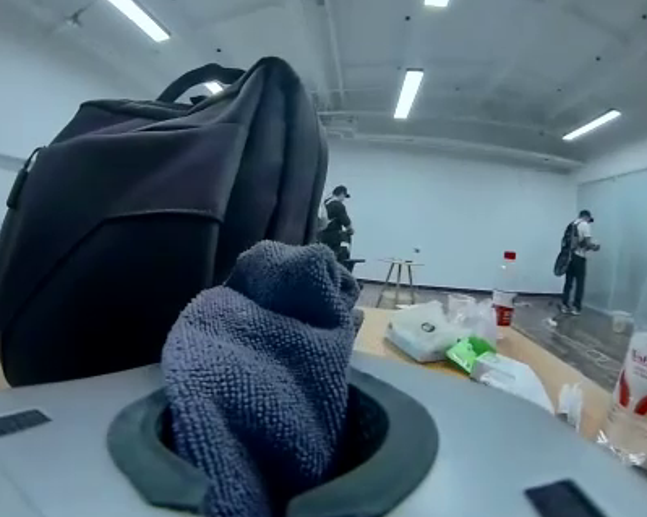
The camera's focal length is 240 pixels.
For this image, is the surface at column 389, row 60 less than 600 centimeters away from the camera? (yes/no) yes
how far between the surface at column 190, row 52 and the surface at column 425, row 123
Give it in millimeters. approx. 4236 millimeters
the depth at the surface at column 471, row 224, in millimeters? approx. 4389 millimeters
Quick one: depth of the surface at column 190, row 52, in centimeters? approx. 235.3 centimeters
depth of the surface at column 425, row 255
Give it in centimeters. approx. 446.3 centimeters
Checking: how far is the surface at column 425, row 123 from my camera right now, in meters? approx. 4.205 meters
